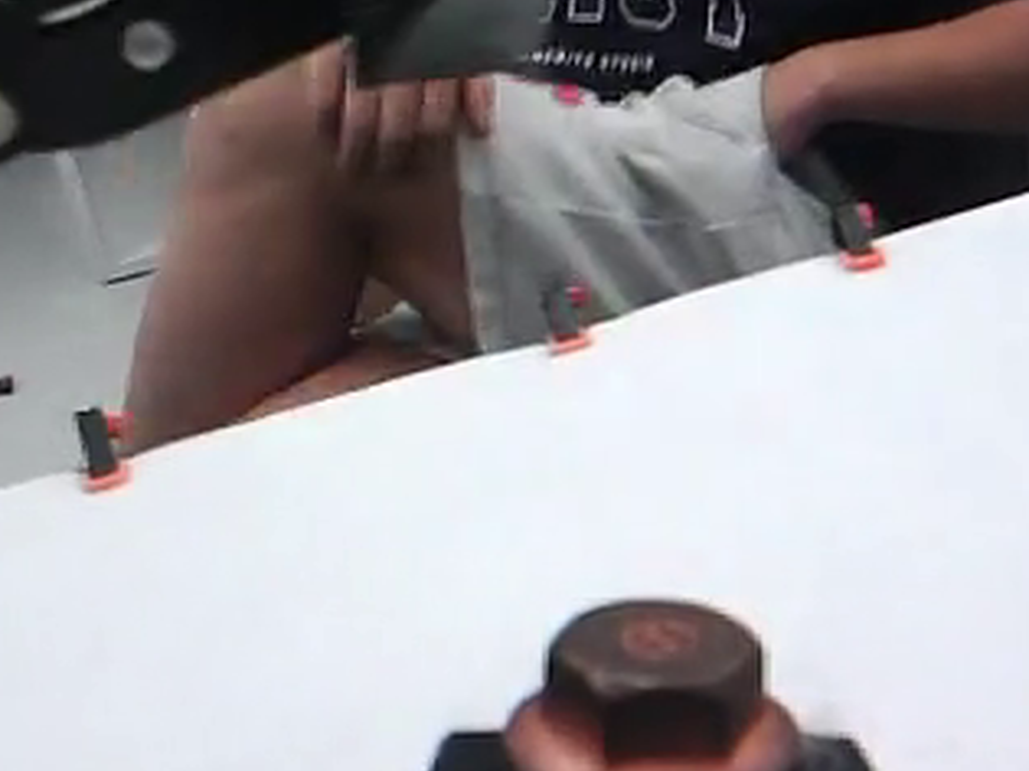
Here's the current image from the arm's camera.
Input: For a two-finger grasp, how wide is the bolt @ column 664, row 674?
Output: around 1.5 centimeters
Input: The bolt @ column 664, row 674 is how far from the camera?
Output: around 10.4 centimeters
